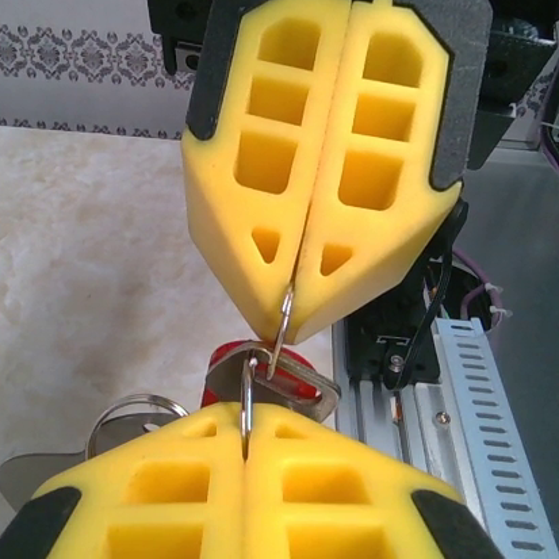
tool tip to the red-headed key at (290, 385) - 1.2 cm.
